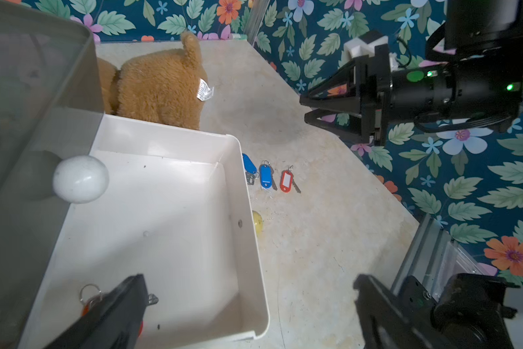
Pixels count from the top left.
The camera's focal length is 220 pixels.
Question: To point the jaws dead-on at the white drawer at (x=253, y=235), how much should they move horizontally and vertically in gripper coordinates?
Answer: left 0.1 cm; down 8.0 cm

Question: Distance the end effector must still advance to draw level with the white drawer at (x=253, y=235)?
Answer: ~10.9 cm

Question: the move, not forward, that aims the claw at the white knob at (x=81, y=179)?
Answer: left 10.4 cm; up 1.8 cm

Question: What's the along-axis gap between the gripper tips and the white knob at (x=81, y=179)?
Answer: ~5.2 cm

